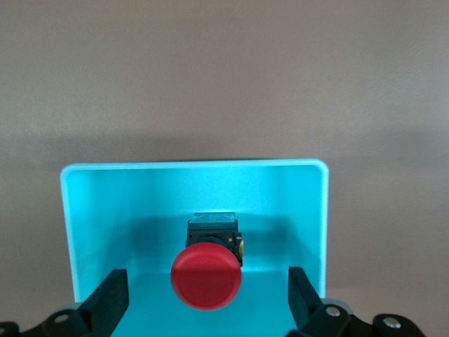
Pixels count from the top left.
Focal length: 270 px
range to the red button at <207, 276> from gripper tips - 2.1cm
